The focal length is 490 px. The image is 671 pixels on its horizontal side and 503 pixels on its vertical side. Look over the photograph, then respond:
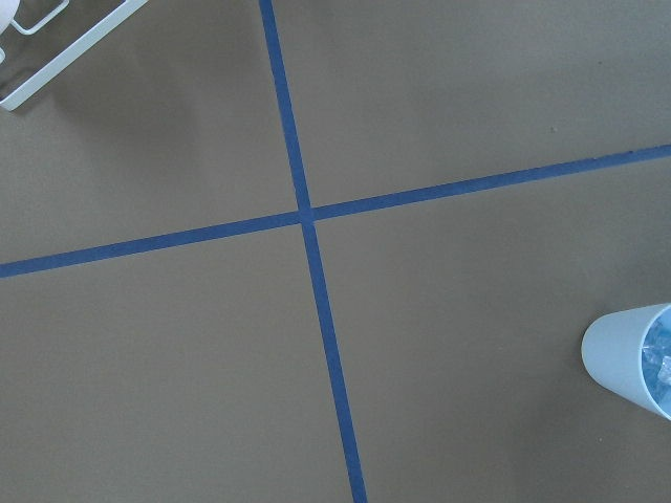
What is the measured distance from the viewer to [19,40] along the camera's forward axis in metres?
0.37

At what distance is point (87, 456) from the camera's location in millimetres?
344

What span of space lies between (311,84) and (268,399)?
24.1 cm

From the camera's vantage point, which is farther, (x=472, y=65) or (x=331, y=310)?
(x=472, y=65)

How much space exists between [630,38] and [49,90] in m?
0.46

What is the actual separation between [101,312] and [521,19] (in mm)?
398

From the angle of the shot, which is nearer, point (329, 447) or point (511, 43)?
point (329, 447)

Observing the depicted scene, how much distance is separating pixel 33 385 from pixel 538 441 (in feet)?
1.22

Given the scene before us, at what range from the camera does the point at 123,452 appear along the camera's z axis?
0.35 meters

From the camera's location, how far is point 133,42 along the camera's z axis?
0.37 meters

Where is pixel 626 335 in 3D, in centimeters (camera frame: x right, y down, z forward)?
(18.7, 5.3, 31.4)

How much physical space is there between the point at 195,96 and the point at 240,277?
143mm

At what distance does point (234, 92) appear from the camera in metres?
0.38

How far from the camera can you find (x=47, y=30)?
0.37 meters

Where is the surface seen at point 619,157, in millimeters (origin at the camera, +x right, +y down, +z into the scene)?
(225, -77, 387)

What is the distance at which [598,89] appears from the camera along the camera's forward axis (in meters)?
0.39

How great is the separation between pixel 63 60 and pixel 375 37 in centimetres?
23.8

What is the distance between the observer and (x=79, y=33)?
1.217 ft

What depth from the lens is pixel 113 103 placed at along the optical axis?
14.52 inches

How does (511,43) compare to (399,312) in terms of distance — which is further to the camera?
(511,43)

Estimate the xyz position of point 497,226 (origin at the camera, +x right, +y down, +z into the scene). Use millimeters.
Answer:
(125, -21, 377)
